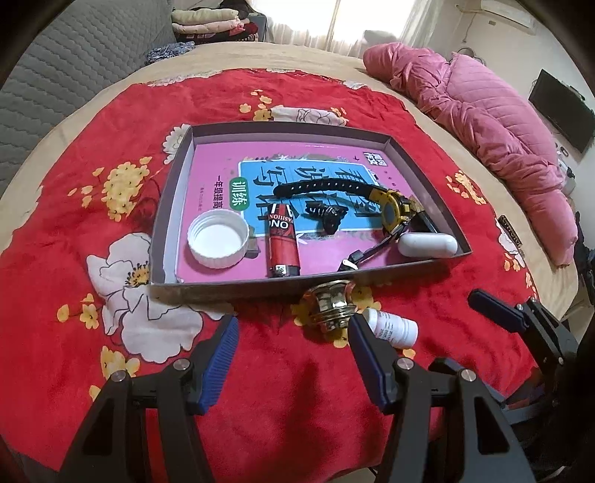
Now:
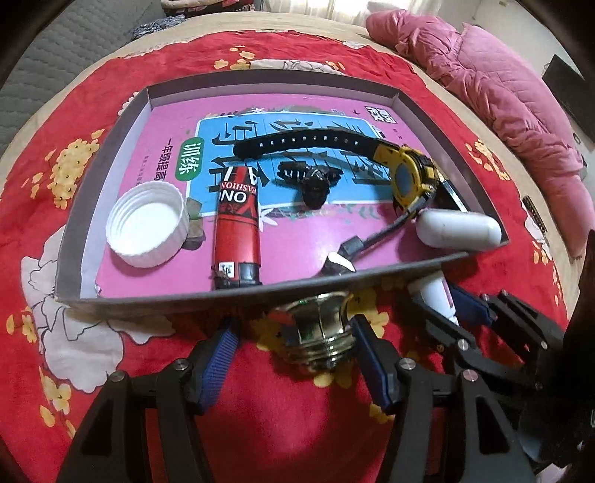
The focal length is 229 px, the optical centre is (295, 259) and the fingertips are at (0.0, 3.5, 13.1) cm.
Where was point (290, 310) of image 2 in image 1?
[313, 291]
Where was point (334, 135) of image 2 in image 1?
[342, 182]
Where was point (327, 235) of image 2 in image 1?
[340, 251]
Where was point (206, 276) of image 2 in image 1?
[263, 275]
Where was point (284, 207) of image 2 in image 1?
[310, 232]
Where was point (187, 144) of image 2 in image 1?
[234, 182]
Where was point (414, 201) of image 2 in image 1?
[395, 227]
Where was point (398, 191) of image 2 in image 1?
[386, 221]
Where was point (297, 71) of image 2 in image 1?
[311, 125]
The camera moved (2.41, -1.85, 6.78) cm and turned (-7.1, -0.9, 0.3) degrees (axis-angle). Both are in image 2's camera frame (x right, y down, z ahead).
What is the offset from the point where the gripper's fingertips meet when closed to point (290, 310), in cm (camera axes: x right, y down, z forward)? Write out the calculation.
In image 1: (313, 291)
Lens distortion: small
Without the rotation = (313, 291) rotated by (7.1, 0.9, -0.3) degrees = (317, 262)
Shift in y = 262 - 310 = -48 px
Pixels from centre = 262 - 259 = 3 px
Depth = (focal length · move down - pixels from centre · move ahead) / shift = (229 · (-1.85) - 3 · 6.78) / (-48) = (-423.65 - 20.34) / (-48) = -443.99 / (-48) = 9.2 cm
Right of the camera = (x - centre x) · depth / focal length = (290 - 295) · 9.2 / 229 = -0.2 cm
Down from the camera = (y - centre y) · depth / focal length = (310 - 259) · 9.2 / 229 = 2.0 cm
Offset = (right, down, depth) - fingertips = (-0.2, 2.0, 9.2) - (0.0, 3.5, 13.1) = (-0.2, -1.5, -3.9) cm
Between the fingers? no
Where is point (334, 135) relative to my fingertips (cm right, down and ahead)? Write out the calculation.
In image 1: (342, 182)
Lens distortion: significant, but it mostly cancels in the depth
Without the rotation = (342, 182) rotated by (7.1, 0.9, -0.3) degrees = (348, 148)
Shift in x = 348 - 334 = 14 px
Pixels from centre = 348 - 295 = 53 px
Depth = (focal length · move right - pixels from centre · move ahead) / shift = (229 · 2.41 - 53 · 6.78) / 14 = (551.89 - 359.34) / 14 = 192.55 / 14 = 13.8 cm
Right of the camera ≈ 2.7 cm
Down from the camera ≈ -8.5 cm
Offset = (right, down, depth) - fingertips = (2.7, -8.5, 13.8) - (0.0, 3.5, 13.1) = (2.7, -12.0, 0.7) cm
Between the fingers? no
